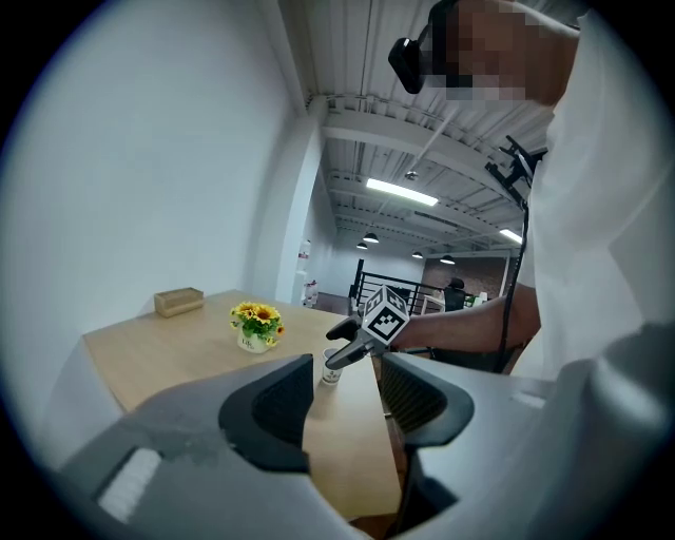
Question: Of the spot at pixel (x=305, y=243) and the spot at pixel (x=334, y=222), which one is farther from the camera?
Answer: the spot at pixel (x=334, y=222)

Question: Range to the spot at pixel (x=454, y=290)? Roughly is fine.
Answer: approximately 2.5 m

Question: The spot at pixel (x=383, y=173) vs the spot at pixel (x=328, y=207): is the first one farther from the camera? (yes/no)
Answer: no

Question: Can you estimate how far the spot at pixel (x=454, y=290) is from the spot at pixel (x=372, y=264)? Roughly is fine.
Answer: approximately 2.7 m

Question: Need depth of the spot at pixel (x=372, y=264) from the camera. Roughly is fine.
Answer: approximately 4.9 m

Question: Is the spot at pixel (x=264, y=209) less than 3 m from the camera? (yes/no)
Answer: yes

